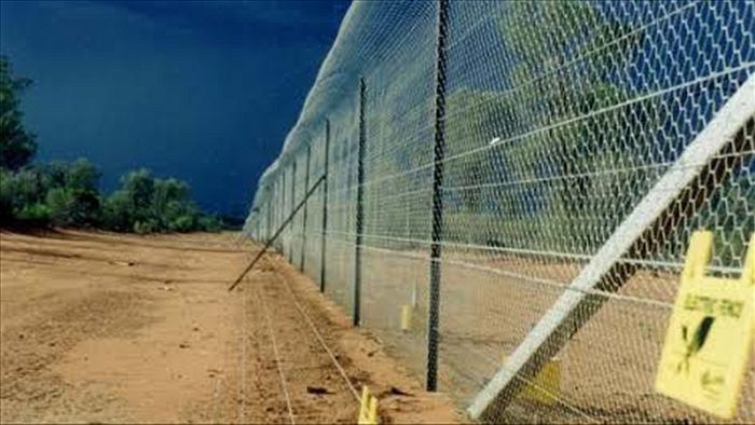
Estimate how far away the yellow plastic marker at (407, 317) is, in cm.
753.1
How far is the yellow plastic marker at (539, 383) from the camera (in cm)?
472.3
